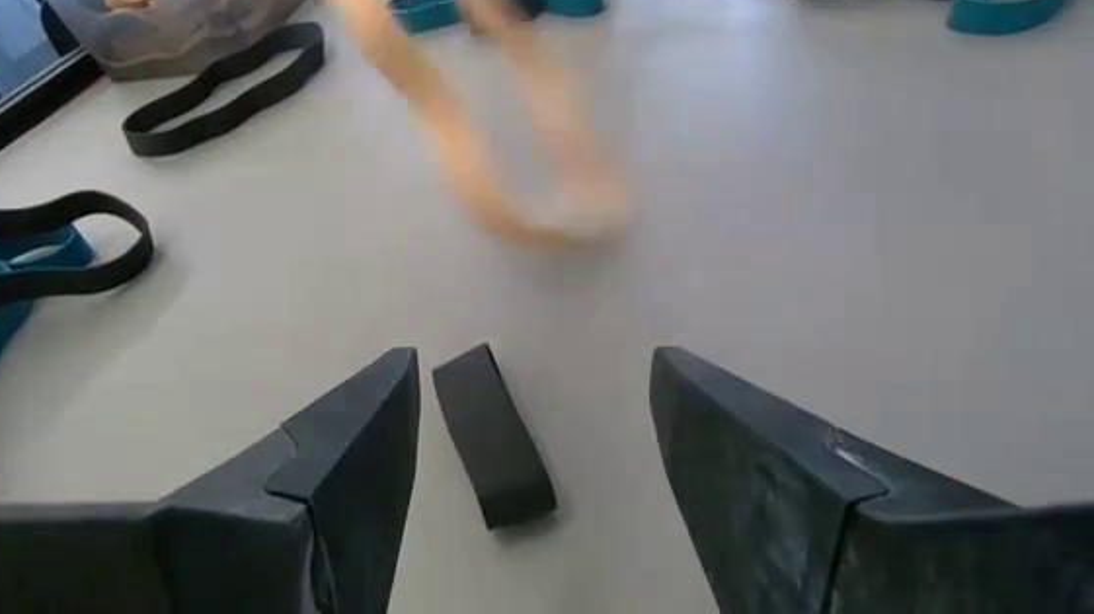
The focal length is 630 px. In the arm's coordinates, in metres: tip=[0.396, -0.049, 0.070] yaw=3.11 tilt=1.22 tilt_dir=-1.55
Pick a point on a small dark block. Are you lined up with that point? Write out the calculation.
Small dark block: at (498, 451)
Spot straight below the gripper: (564, 570)
Gap right in the image ≈ -0.014 m
Gap up in the image ≈ 0.025 m
Image right, in the arm's axes = (cos(yaw), sin(yaw)) = (cos(3.11), sin(3.11)) = (-1.000, 0.032)
Image up, in the arm's axes = (-sin(yaw), cos(yaw)) = (-0.032, -1.000)
Move = gap right × image right + gap up × image up = -0.014 × (-1.000, 0.032) + 0.025 × (-0.032, -1.000) = (0.013, -0.025) m
New position = tip + move = (0.396, -0.049) + (0.013, -0.025) = (0.409, -0.074) m
Length of the move = √(0.013² + (-0.025)²) = 0.028 m
Lined up (within 0.02 m)? 0.028 ≥ 0.02, so no
